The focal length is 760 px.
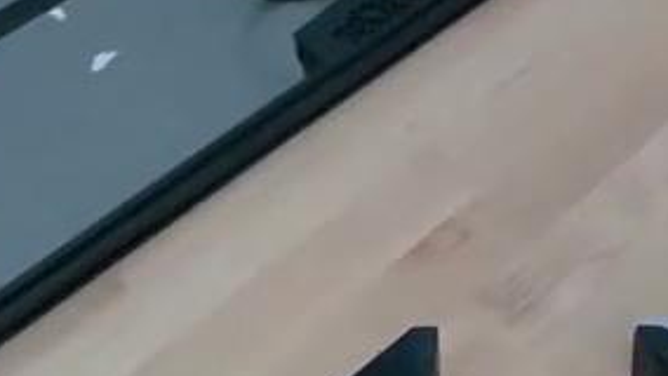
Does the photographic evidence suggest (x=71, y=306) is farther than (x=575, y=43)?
No

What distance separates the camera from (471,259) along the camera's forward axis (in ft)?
1.50

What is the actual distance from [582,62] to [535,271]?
16.2 centimetres

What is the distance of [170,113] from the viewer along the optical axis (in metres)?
1.58

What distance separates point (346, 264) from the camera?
46.6 cm

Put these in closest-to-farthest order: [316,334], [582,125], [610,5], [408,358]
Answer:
1. [408,358]
2. [316,334]
3. [582,125]
4. [610,5]

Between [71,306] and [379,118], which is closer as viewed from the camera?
[71,306]

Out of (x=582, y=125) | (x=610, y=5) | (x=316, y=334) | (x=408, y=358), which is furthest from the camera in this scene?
(x=610, y=5)

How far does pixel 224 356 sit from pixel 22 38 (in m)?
1.46

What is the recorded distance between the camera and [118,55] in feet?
5.47

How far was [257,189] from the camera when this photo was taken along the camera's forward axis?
0.50 metres

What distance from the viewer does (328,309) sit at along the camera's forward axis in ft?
1.49

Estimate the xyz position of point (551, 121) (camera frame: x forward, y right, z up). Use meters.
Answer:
(0.495, 0.145, 0.045)

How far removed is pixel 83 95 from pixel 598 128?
4.357 ft

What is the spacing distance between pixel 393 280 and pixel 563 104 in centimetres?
16.8

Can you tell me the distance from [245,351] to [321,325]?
0.04 m

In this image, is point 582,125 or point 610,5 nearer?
point 582,125

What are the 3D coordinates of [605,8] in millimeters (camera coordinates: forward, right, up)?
(534, 197, 131)

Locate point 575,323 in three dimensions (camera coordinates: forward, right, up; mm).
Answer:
(428, 141, -79)

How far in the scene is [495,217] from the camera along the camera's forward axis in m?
0.47

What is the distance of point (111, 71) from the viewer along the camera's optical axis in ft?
5.41

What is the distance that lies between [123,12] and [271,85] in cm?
38.6

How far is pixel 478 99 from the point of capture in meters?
0.51
